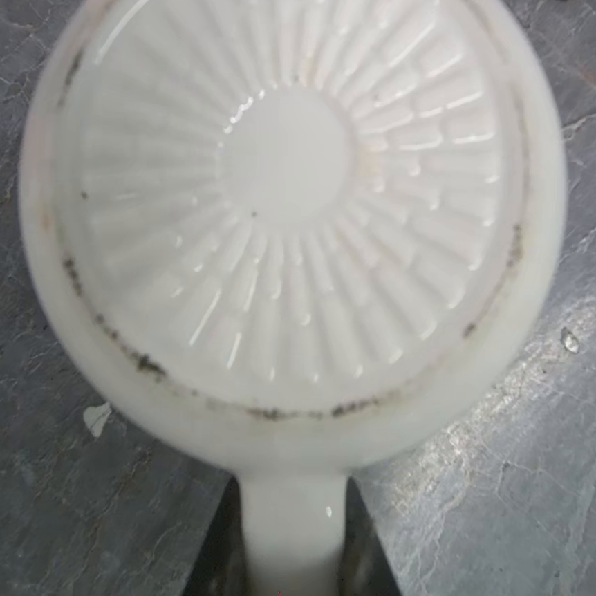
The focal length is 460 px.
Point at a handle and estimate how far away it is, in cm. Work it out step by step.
Location: (290, 505)
Endpoints: (246, 564), (339, 564)
Size in the image = 339 - 246 = 93 px
True size: about 1.5 cm
Distance = focal length * true size / size in the image = 460 * 1.5 / 93 = 7.4 cm
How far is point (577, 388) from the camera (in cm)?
15.2
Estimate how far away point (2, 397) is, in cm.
15.2
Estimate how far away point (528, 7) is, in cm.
16.7
